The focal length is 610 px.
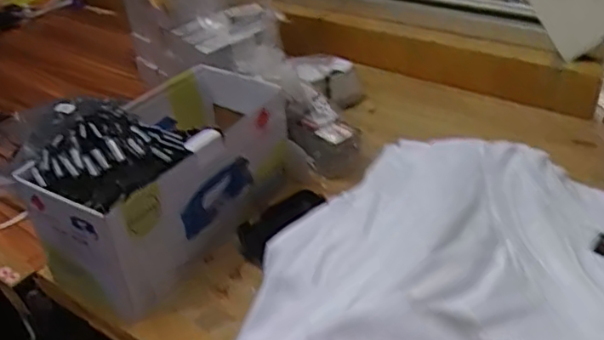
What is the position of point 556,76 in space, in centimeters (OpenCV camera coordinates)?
(34.7, -12.7, 83.7)

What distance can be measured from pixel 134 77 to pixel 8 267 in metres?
0.45

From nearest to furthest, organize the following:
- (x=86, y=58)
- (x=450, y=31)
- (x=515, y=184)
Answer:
(x=515, y=184)
(x=450, y=31)
(x=86, y=58)

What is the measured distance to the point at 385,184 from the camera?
1.852ft

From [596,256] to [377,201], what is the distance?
188 millimetres

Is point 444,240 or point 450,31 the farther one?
point 450,31

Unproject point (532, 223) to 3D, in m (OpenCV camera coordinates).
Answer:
(0.203, 0.047, 0.541)

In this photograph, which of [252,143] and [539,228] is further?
[252,143]

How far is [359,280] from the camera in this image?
467 millimetres

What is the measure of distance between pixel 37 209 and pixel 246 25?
41.4 cm

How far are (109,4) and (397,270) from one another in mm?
1210

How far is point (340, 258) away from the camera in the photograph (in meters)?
0.49

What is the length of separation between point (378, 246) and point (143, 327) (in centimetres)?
25.6

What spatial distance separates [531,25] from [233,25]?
16.80 inches

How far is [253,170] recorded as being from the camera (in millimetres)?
700

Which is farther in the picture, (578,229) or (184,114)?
(184,114)

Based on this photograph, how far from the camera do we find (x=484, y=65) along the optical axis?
2.947ft

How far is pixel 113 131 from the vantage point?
629 mm

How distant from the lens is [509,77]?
0.90 metres

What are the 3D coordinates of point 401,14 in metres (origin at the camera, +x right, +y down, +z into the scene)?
(0.168, -0.262, 1.030)

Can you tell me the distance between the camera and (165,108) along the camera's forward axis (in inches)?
27.78

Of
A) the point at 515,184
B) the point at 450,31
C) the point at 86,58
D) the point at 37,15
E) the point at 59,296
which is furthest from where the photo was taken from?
the point at 37,15

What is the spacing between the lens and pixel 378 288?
45.7cm
